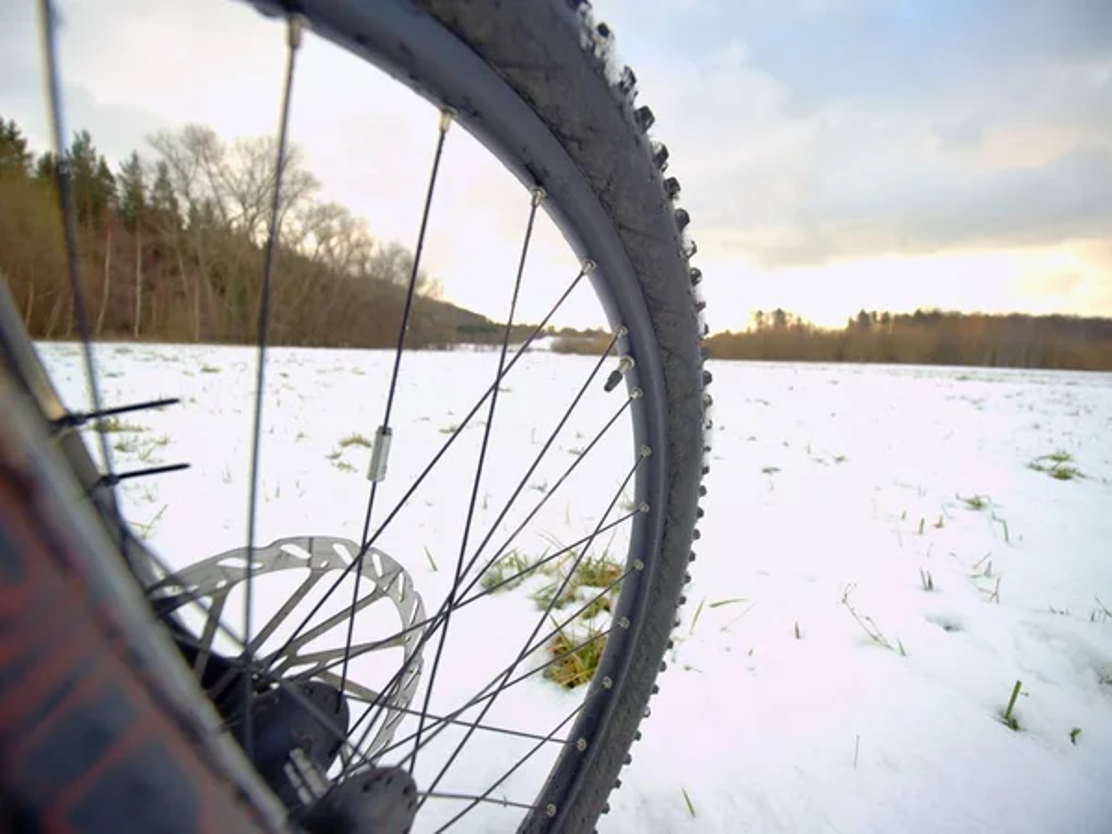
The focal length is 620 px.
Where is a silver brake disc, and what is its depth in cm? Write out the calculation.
Position in the image: (293, 651)
Opposite edges: (186, 568), (421, 660)
Apparent size = sqrt((421 - 186)**2 + (660 - 568)**2) = 252 px
Physical size ~ 14.0 cm
Distance = focal length * physical size / apparent size = 620 * 14.0 / 252 = 34.4 cm
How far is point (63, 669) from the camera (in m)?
0.13
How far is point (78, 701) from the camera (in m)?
0.13
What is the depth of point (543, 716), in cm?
44.5
